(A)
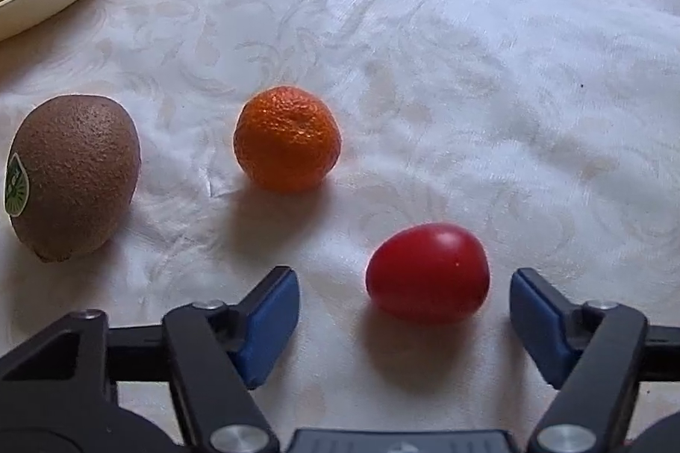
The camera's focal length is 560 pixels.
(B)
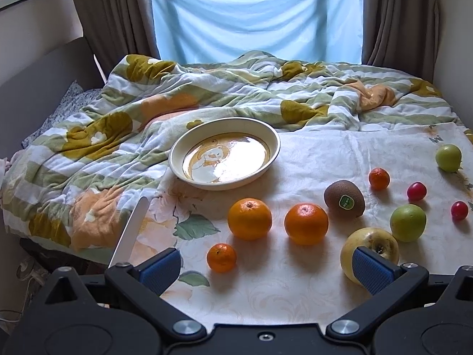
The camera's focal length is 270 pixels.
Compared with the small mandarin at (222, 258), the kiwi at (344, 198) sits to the right in the photo.
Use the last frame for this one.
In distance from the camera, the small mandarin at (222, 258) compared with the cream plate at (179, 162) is closer.
